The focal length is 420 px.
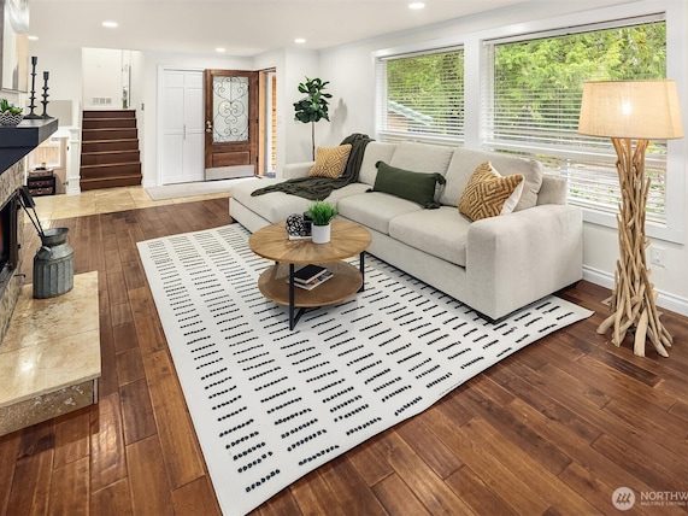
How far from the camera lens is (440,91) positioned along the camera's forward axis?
4.66 meters

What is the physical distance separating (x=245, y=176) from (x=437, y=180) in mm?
5383

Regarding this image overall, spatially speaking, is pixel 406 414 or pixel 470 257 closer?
pixel 406 414

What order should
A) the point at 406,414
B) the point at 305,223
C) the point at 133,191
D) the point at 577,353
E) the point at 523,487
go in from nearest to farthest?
the point at 523,487, the point at 406,414, the point at 577,353, the point at 305,223, the point at 133,191

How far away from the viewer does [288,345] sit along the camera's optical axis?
246 centimetres

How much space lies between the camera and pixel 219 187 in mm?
7291

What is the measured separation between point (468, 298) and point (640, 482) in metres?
1.38

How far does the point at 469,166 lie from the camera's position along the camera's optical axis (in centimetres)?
367

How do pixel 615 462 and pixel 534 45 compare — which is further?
pixel 534 45

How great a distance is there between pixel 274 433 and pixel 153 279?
2.14 m

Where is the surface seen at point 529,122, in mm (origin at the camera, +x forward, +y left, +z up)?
(3735, -1623, 1186)

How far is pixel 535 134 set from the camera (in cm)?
370

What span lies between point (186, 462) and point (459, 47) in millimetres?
4319

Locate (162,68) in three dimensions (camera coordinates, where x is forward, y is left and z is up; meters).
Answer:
(7.16, 3.10, 3.23)

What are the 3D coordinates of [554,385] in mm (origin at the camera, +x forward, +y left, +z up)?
(2132, -1052, -635)

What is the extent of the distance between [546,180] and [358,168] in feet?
7.47

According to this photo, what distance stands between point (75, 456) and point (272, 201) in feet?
9.44

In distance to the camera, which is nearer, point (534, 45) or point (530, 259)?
point (530, 259)

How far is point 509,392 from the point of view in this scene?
2074 mm

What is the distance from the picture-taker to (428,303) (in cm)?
300

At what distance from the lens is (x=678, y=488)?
5.04ft

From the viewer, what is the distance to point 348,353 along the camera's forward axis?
93.6 inches

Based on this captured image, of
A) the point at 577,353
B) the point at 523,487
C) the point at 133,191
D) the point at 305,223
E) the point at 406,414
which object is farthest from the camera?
the point at 133,191
